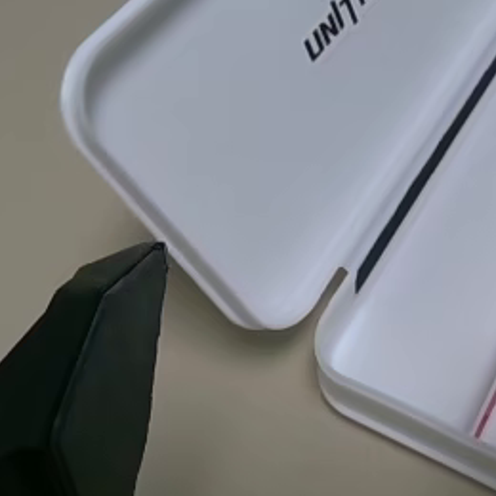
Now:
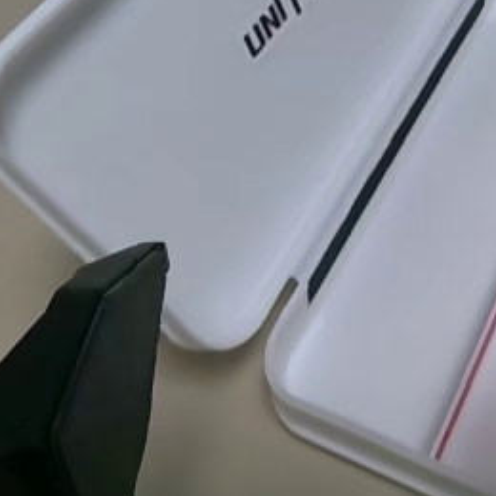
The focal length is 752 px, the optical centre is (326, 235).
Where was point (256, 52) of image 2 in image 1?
[315, 56]
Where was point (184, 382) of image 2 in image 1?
[238, 359]
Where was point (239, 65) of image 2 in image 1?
[299, 69]
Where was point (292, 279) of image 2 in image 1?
[342, 268]
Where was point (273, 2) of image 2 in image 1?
[332, 11]
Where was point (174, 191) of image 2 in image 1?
[238, 179]
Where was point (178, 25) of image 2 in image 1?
[247, 28]
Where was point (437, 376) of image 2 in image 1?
[477, 364]
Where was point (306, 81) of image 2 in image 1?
[360, 85]
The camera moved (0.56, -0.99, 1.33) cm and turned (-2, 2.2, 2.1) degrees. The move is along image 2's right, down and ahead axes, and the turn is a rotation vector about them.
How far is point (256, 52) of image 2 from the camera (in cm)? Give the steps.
In image 1: (315, 56)
Lens distortion: small
Without the rotation = (315, 56) rotated by (2, -2.2, -2.1) degrees = (279, 29)
Shift in x = 279 − 256 = 23 px
Pixels from centre = 279 − 326 = -47 px
Depth = (focal length × move right − pixels from centre × move ahead) / shift = (752 × 0.56 − (-47) × 1.33) / 23 = (421.12 − (-62.51)) / 23 = 483.63 / 23 = 21.0 cm
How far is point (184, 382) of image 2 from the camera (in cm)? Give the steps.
In image 1: (238, 359)
Lens distortion: small
Without the rotation = (238, 359) rotated by (2, -2.2, -2.1) degrees = (213, 336)
Shift in y = 336 − 382 = -46 px
Pixels from centre = 336 − 235 = 101 px
Depth = (focal length × move down − pixels from centre × move ahead) / shift = (752 × (-0.99) − 101 × 1.33) / (-46) = (-744.48 − 134.33) / (-46) = -878.81 / (-46) = 19.1 cm
